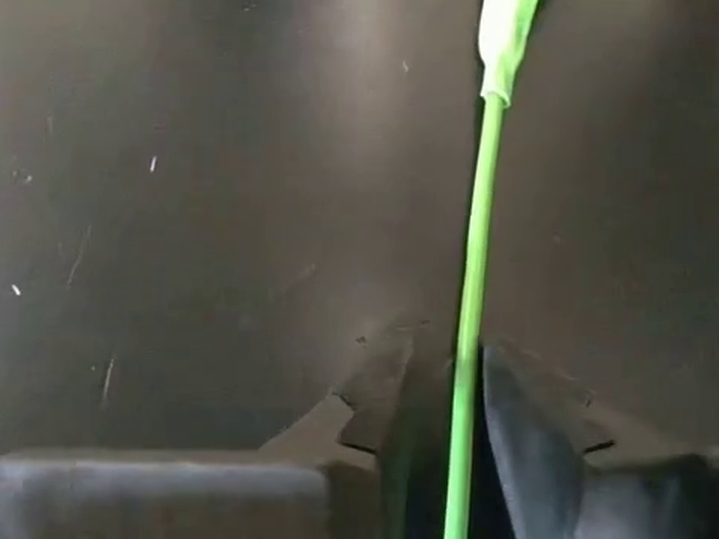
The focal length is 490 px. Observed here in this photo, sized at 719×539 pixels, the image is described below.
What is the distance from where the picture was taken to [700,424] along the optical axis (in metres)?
0.087

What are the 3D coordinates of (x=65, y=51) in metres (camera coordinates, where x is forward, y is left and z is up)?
(0.118, 0.067, 0.050)

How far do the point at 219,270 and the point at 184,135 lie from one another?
1.30 inches

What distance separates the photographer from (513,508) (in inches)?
3.06

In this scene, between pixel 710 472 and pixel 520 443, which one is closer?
pixel 710 472

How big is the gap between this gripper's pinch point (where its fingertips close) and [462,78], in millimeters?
65

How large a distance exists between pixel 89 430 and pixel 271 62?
3.40 inches

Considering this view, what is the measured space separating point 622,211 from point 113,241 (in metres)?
0.108

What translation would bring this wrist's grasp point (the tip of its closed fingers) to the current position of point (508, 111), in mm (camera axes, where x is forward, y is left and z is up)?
(1, -13, 57)

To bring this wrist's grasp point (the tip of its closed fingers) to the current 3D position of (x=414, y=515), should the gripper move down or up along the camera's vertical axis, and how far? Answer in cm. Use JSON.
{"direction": "down", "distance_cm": 2.3}

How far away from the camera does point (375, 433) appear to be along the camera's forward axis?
0.062 metres

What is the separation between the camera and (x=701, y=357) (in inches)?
3.62

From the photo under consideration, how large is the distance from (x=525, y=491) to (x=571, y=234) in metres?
0.053

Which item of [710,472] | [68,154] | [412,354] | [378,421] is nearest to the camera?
[710,472]

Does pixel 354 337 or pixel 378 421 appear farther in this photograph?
pixel 354 337

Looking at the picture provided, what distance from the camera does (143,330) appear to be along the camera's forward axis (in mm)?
95

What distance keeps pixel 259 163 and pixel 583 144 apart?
0.240 feet

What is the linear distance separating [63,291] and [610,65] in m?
0.134

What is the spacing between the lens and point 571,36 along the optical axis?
0.119 meters

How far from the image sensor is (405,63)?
113 millimetres

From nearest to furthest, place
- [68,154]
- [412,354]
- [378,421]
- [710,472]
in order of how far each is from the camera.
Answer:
[710,472] < [378,421] < [412,354] < [68,154]

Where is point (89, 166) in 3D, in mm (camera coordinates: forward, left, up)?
(109, 57, 22)

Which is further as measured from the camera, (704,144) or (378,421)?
(704,144)

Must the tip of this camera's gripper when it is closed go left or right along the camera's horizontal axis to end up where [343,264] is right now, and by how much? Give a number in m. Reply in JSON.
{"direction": "left", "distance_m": 0.024}

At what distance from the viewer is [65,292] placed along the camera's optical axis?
0.331ft

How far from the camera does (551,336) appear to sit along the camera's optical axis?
0.093m

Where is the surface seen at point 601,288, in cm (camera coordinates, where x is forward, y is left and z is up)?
(9.6, -5.0, -0.4)
